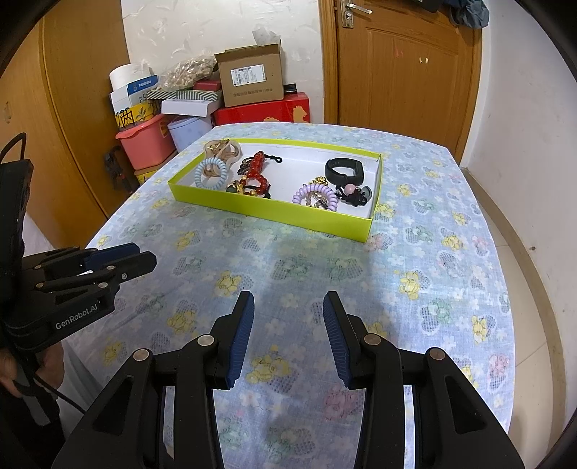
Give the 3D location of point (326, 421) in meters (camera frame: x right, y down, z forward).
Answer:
(0.028, 0.126, 0.117)

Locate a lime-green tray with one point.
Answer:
(267, 211)

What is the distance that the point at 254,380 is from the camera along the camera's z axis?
14.2 centimetres

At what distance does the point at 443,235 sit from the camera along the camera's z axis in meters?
0.217

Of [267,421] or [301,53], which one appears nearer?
[267,421]

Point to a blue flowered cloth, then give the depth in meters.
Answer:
[415, 252], 0.206 meters

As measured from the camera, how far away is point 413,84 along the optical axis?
2.438 feet

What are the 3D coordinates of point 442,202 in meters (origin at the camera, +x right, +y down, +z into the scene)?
(0.220, -0.057, 0.256)

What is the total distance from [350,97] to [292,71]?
29.2 cm

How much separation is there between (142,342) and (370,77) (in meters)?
1.155

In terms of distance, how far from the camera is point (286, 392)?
0.443ft

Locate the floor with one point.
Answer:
(508, 264)

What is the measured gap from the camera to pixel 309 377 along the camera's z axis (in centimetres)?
14.1

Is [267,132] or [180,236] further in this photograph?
[267,132]

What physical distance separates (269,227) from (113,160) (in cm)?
89.2

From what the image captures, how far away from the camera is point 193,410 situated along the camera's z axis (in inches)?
1.74

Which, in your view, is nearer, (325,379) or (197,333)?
(325,379)

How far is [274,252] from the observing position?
22.3cm

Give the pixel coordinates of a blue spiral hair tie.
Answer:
(211, 172)

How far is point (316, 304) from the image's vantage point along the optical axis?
18.2 cm

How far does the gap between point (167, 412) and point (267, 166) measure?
344 millimetres

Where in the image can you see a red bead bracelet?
(258, 167)

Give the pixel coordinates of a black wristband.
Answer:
(344,169)
